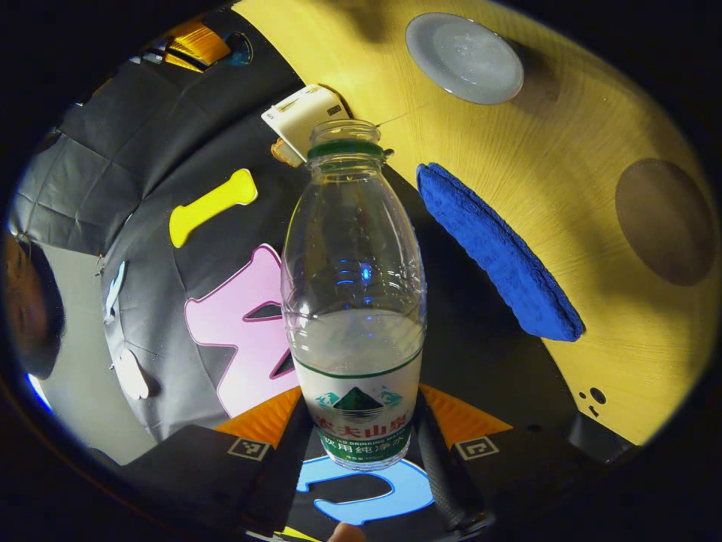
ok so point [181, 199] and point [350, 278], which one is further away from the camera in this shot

point [181, 199]

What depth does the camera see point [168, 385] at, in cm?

42.2 centimetres

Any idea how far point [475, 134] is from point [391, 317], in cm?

24.7 centimetres

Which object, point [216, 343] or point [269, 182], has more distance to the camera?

point [269, 182]

